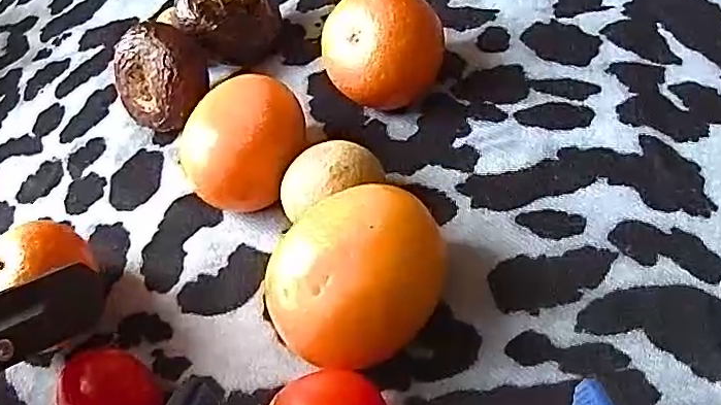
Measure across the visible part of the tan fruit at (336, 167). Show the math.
Actual size ≈ 2.6 cm
Endpoints: (281, 193), (371, 152)
Apparent size = sqrt((371 - 281)^2 + (193 - 152)^2) = 99 px
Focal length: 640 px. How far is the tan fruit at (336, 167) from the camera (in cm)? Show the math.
Distance = focal length * actual size / apparent size = 640 * 2.6 / 99 = 16.8 cm
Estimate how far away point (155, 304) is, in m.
0.174
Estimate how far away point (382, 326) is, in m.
0.131
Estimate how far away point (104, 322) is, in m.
0.174
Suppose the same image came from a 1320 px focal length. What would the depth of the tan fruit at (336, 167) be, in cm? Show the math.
Distance = focal length * actual size / apparent size = 1320 * 2.6 / 99 = 34.7 cm
